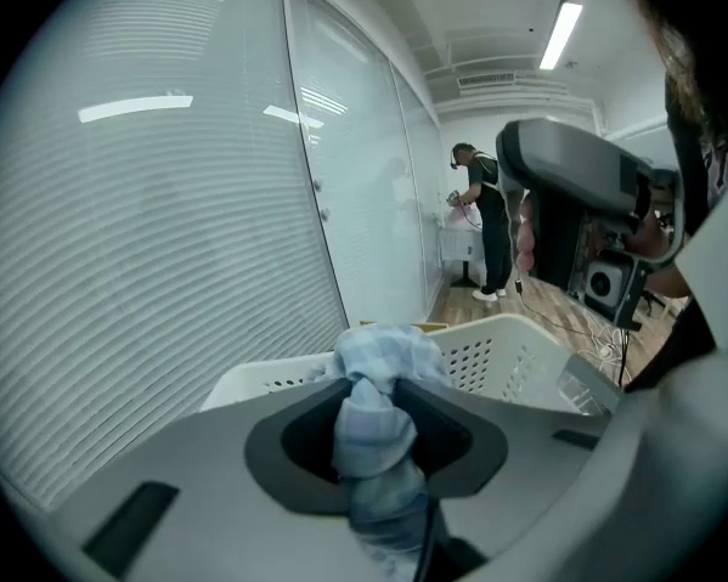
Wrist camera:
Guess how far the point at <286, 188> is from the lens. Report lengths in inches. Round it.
About 18 in
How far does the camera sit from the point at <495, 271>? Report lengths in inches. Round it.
About 68 in
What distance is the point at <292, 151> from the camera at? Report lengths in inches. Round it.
About 17 in
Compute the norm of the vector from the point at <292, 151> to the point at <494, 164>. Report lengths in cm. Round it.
About 180 cm
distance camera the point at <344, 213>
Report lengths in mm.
About 659 mm
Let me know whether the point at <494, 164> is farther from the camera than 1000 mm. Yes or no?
Yes
